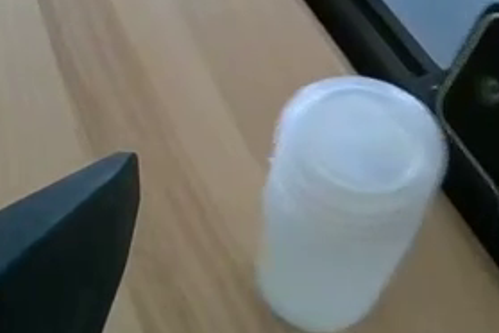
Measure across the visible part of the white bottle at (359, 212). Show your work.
Real size ≈ 3.0 cm
Edge pixels: (271, 173), (413, 237)
Size in pixels = √((413 − 271)² + (237 − 173)²) = 156 px
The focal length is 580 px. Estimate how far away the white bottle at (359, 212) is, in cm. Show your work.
Depth = focal length × real size ÷ size in pixels = 580 × 3.0 ÷ 156 = 11.2 cm
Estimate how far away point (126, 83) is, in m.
0.196
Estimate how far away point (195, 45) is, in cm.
21.1
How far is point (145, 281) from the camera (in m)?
0.150
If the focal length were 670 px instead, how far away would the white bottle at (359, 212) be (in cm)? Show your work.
Depth = focal length × real size ÷ size in pixels = 670 × 3.0 ÷ 156 = 12.9 cm
